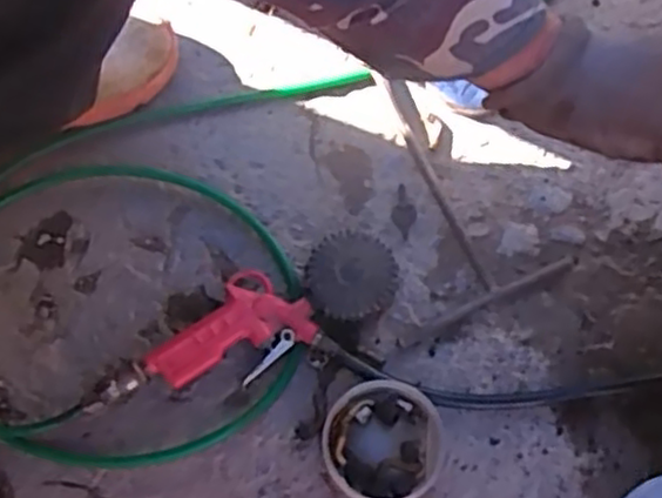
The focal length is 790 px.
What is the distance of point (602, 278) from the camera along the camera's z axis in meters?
0.635

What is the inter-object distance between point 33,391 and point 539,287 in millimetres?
399

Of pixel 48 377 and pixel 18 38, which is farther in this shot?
pixel 48 377

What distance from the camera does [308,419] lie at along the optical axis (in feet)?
1.952

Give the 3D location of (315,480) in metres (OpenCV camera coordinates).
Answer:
(-0.012, 0.170, 0.583)

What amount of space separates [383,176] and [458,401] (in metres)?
0.194

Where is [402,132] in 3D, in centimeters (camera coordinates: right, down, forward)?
(6.0, -9.9, 67.4)

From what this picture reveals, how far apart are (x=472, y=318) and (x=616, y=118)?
278 mm

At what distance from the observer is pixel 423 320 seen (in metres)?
0.622

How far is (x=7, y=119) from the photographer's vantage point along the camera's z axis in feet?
1.891

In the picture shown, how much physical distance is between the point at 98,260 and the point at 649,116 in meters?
0.436

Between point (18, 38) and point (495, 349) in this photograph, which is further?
point (495, 349)

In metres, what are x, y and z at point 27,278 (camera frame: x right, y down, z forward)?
(-0.240, 0.024, 0.633)

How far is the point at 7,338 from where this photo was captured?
61.5cm

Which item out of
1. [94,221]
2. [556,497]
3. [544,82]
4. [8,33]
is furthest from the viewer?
[94,221]

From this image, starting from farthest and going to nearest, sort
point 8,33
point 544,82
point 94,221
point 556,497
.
point 94,221 > point 556,497 > point 8,33 > point 544,82

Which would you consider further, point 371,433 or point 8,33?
point 371,433

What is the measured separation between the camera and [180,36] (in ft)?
2.294

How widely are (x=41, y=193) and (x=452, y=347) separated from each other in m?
0.351

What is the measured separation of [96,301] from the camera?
24.60 inches

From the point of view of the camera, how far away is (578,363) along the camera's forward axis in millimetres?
609

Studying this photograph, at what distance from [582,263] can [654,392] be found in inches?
4.47

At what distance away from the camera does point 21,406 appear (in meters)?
0.601
